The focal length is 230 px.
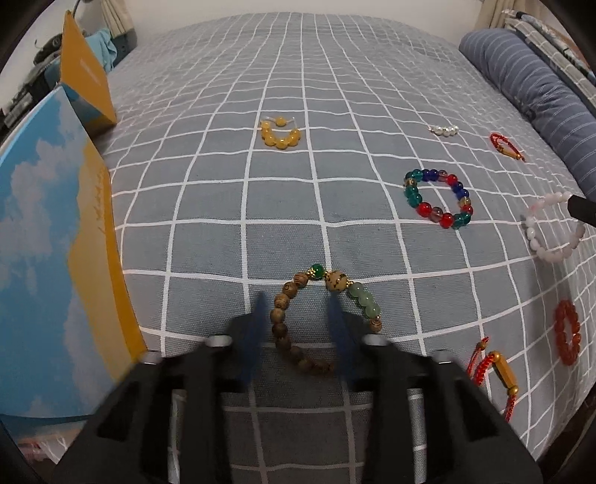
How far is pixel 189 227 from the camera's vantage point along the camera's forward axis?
5.38 inches

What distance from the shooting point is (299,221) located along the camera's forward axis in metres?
0.14

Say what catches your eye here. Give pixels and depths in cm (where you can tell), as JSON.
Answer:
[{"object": "wooden-bead bracelet", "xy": [278, 316]}, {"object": "grid bedspread", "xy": [223, 194], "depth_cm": 15.0}]

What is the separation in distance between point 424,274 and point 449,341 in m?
0.04

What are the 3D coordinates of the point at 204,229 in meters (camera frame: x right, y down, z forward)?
(-0.058, -0.009, 0.136)

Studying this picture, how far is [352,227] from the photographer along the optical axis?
0.14 metres

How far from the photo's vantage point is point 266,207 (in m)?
0.14

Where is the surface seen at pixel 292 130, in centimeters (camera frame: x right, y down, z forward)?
(-0.4, -10.2, 18.7)

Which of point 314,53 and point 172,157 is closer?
point 172,157

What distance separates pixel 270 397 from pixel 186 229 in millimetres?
111

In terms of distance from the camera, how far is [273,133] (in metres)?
0.19

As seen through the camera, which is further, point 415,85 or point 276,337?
point 415,85

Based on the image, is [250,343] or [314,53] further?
[314,53]

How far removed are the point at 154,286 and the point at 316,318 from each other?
0.10 m

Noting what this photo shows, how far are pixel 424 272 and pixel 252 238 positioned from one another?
0.11 m

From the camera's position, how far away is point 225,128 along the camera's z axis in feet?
0.64

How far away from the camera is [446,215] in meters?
0.13

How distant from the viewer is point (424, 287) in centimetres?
12.0
